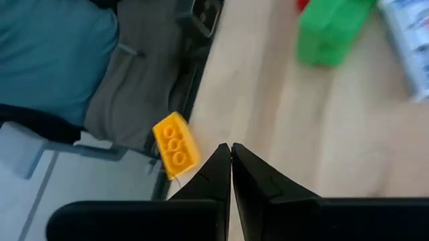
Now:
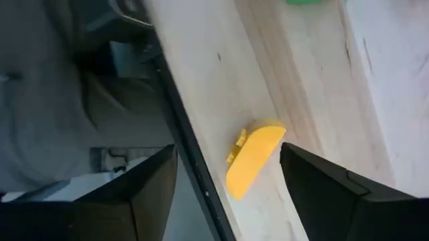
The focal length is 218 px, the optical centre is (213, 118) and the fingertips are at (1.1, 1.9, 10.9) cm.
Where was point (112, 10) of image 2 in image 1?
[189, 10]
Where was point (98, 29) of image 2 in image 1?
[180, 20]
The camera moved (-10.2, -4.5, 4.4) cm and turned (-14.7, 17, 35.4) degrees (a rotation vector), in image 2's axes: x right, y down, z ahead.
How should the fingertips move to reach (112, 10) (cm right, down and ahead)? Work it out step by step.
In image 1: (189, 10)
Lens distortion: small
With the camera's turn undone = (189, 10) rotated by (14.7, -17, -35.4) degrees = (10, -19)
Disparity in x = 10 − 112 = -102 px
Pixels from centre = 10 − 213 = -203 px
Depth = (focal length × move right − pixels from centre × move ahead) / disparity = (218 × (-10.2) − (-203) × 4.4) / (-102) = (-2223.6 − (-893.2)) / (-102) = -1330.4 / (-102) = 13.0 cm
Right of the camera = (x − centre x) × depth / focal length = (112 − 213) × 13.0 / 218 = -6.0 cm
Down from the camera = (y − centre y) × depth / focal length = (10 − 118) × 13.0 / 218 = -6.4 cm
From the fingertips = (right, down, depth) − fingertips = (-6.0, -6.4, 13.0) − (1.1, 1.9, 10.9) = (-7.1, -8.3, 2.1) cm
Between the fingers? no
